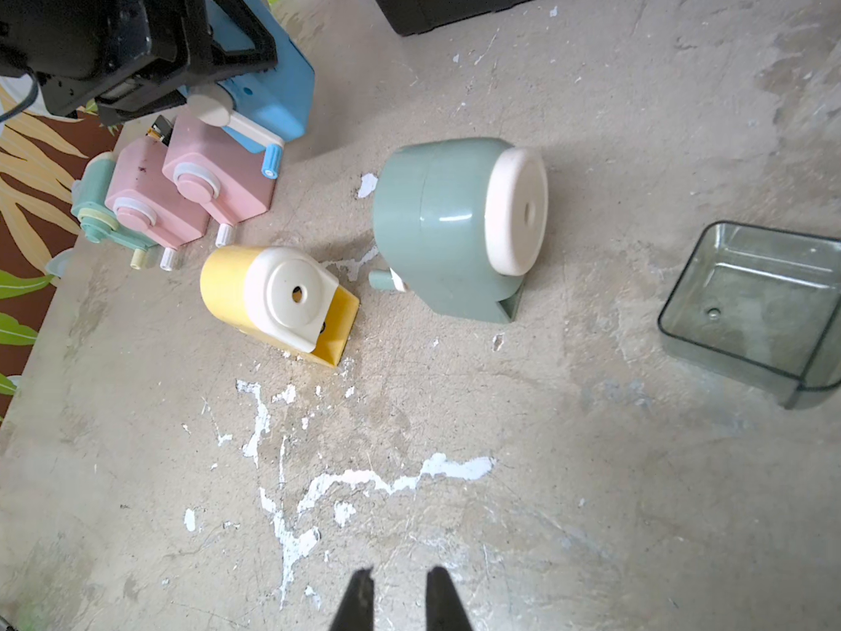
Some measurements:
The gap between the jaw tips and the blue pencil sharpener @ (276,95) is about 282 mm.
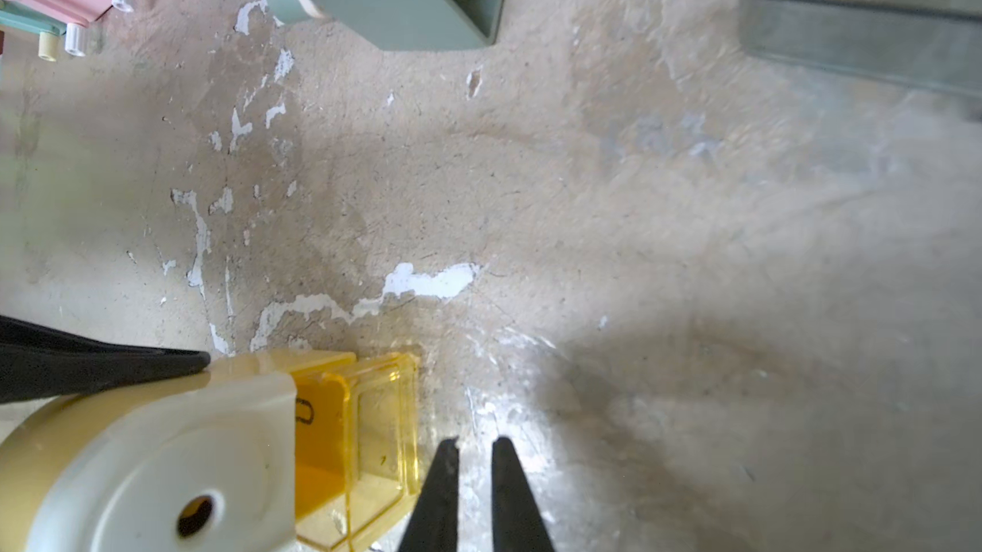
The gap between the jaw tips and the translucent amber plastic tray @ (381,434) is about 55 mm.
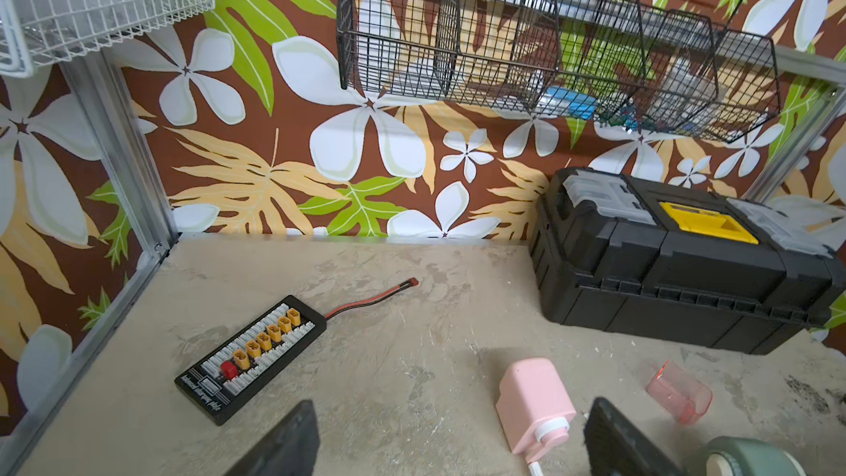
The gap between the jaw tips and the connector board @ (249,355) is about 371 mm.
